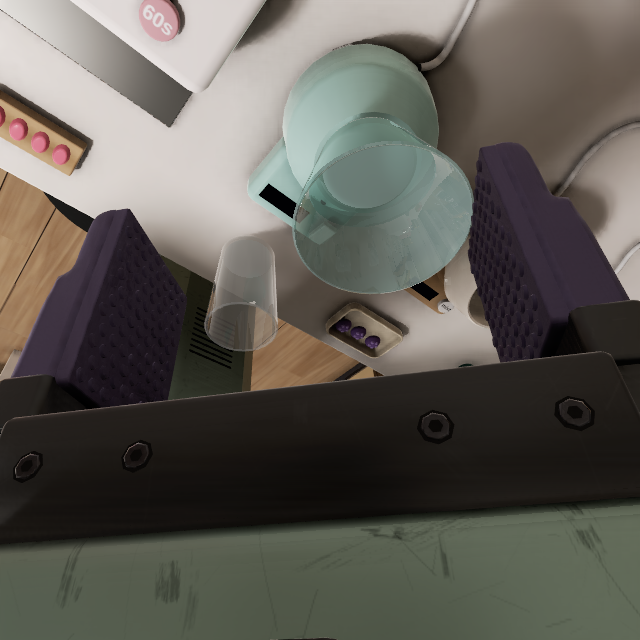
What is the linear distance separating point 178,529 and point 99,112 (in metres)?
0.441

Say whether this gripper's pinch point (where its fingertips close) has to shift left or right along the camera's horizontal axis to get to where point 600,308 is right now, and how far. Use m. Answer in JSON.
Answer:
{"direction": "right", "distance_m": 0.048}

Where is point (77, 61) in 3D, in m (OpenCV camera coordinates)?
(-0.195, -0.208, 0.372)

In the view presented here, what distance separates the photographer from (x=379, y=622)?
0.163ft

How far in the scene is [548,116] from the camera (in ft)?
1.409

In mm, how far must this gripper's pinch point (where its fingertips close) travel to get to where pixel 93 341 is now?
62

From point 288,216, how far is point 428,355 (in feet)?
1.092

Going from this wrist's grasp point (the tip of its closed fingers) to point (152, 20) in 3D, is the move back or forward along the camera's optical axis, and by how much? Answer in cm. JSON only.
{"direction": "forward", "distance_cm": 15.3}

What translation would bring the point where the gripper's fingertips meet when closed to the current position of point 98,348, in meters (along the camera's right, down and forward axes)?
(-0.045, 0.030, -0.030)

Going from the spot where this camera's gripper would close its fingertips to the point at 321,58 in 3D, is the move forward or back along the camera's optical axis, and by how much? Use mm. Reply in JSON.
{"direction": "forward", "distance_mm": 249}

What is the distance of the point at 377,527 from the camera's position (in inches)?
2.20

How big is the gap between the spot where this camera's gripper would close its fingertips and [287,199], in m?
0.324

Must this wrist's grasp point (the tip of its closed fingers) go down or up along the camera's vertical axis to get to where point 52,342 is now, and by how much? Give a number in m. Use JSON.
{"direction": "down", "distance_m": 0.029}

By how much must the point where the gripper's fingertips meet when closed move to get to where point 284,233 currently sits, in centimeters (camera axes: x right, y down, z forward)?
(-3.6, -7.1, 38.1)

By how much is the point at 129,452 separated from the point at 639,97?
1.722 feet

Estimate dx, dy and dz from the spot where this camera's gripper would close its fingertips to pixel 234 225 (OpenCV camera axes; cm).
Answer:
(-9.0, -7.8, 37.0)

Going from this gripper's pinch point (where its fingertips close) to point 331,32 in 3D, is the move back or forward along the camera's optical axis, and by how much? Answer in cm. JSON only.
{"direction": "forward", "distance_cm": 24.2}

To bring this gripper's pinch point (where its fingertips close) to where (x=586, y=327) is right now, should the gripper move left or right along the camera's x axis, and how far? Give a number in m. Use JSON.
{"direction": "right", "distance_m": 0.045}

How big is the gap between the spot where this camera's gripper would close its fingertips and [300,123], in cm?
27.8

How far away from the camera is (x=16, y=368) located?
9.2 cm
